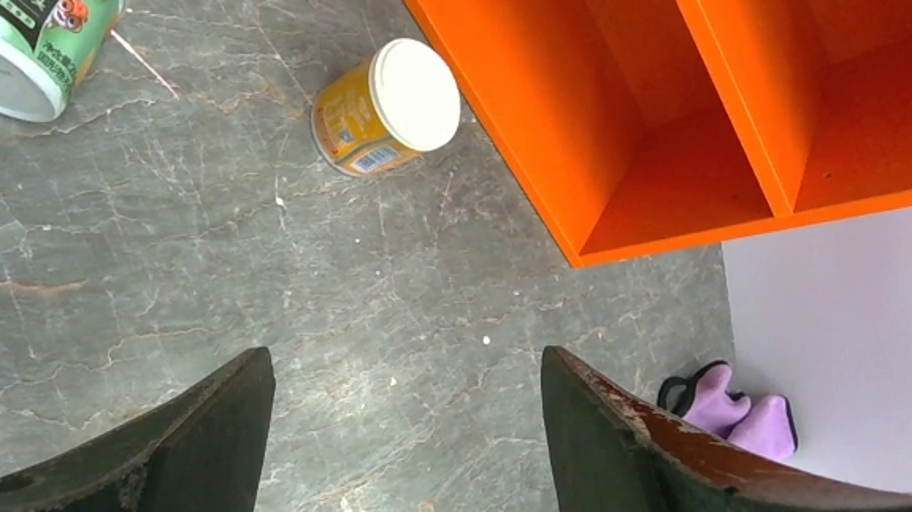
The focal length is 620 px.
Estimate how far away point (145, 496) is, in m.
0.080
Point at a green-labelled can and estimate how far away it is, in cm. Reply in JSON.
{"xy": [8, 13], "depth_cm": 23.4}
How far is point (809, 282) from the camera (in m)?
0.762
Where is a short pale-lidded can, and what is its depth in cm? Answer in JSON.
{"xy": [392, 108], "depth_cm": 35.0}
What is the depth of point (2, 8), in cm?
23.3
